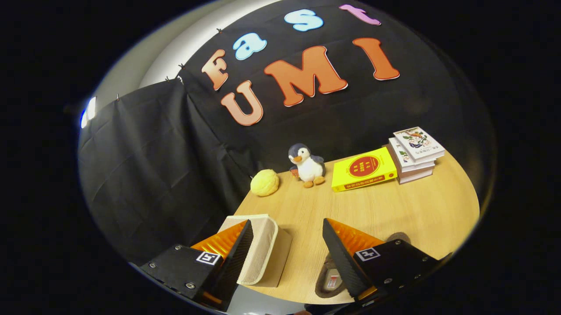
Q: Which one's further back, the surface at [197, 248] or the counter at [394, 214]?
(a) the surface at [197, 248]
(b) the counter at [394, 214]
A: b
Q: What is the distance between the camera and the beige fabric storage box at [260, 251]?
(a) 15.7 centimeters
(b) 28.5 centimeters
(c) 94.1 centimeters
(d) 51.8 centimeters
A: b
Q: Is the surface at [273, 132] in front of the surface at [256, 258], as seen from the camera?
(a) Yes
(b) No
A: b
Q: Tell me how far into the scene the surface at [238, 90] sits, measured from the camera.
(a) 142.8 centimeters
(b) 76.7 centimeters
(c) 265.8 centimeters
(d) 41.2 centimeters
A: b
Q: Along the viewing direction, how far away is the surface at [339, 67]?
(a) 11.4 centimeters
(b) 23.6 centimeters
(c) 48.9 centimeters
A: c
